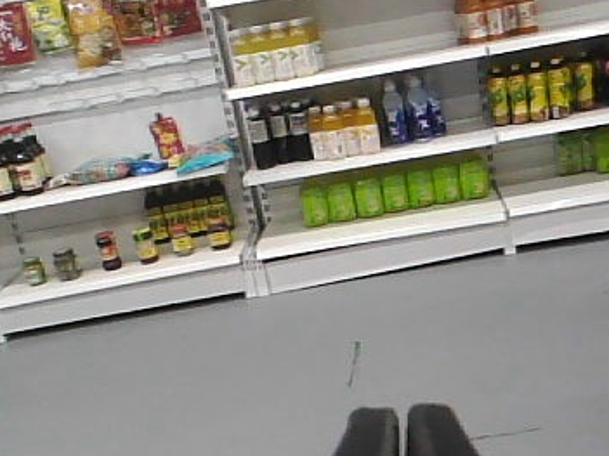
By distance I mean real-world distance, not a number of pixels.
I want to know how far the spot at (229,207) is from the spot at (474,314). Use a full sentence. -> The spot at (229,207) and the spot at (474,314) sit about 1.17 meters from each other.
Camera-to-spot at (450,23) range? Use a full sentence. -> Along the camera's viewing axis, the spot at (450,23) is 3.16 meters out.
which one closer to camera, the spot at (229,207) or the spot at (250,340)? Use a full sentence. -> Between the spot at (250,340) and the spot at (229,207), the nearer to the camera turns out to be the spot at (250,340).
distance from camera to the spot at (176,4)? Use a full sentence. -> The spot at (176,4) has a depth from the camera of 3.21 meters.
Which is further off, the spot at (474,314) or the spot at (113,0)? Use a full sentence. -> For the spot at (474,314) versus the spot at (113,0), the deeper object is the spot at (113,0).
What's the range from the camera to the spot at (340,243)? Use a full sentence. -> From the viewpoint of this photo, the spot at (340,243) is 3.02 meters away.
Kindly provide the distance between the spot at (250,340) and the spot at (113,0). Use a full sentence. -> The straight-line distance between the spot at (250,340) and the spot at (113,0) is 1.37 meters.
